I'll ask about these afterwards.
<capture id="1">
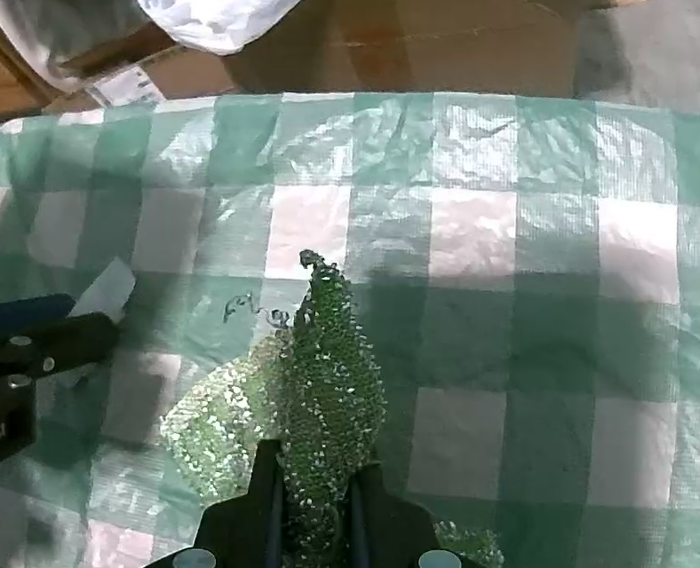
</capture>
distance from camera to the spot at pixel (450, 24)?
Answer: Roughly 15.7 inches from the viewpoint.
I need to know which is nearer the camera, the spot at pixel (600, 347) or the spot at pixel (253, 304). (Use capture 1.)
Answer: Looks like the spot at pixel (600, 347).
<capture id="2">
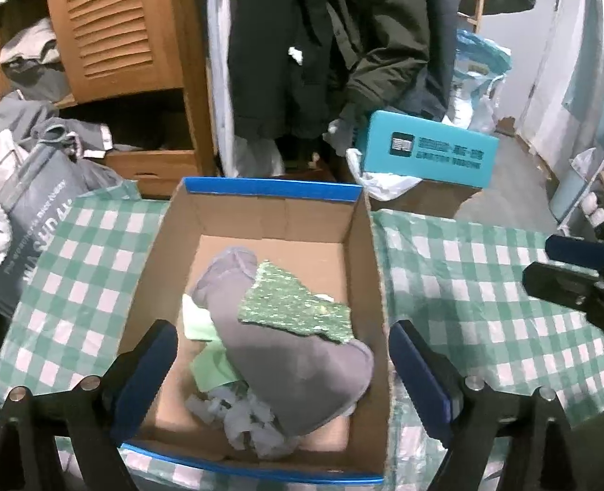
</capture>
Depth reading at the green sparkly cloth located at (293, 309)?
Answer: About 10.4 inches from the camera.
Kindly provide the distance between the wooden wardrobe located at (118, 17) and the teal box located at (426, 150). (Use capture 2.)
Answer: Best guess: 31.0 inches.
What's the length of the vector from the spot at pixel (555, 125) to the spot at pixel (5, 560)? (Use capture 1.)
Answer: I'd say 10.9 inches.
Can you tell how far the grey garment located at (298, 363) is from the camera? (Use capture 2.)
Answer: Somewhere near 9.5 inches.
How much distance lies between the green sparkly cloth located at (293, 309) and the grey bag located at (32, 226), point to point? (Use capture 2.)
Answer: About 19.5 inches.
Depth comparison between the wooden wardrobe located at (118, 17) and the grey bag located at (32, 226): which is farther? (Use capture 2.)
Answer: That would be the wooden wardrobe.
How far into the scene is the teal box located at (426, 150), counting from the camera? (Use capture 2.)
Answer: 22.4 inches from the camera.
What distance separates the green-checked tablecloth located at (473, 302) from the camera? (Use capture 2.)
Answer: I'd say 15.0 inches.
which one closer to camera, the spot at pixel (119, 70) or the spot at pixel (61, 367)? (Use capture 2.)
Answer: It's the spot at pixel (61, 367).
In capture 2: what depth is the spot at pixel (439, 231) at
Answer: I'd say 17.1 inches.
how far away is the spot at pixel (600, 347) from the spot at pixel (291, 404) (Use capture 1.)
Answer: I'd say 4.3 inches.
